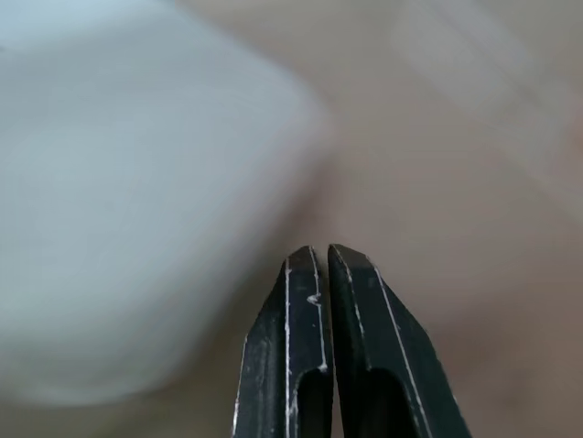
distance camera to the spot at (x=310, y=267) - 3.1in
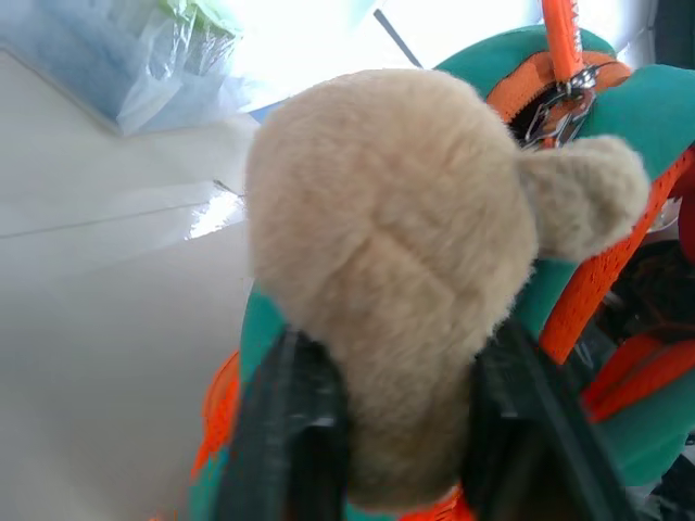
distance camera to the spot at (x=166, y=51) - 14.2in
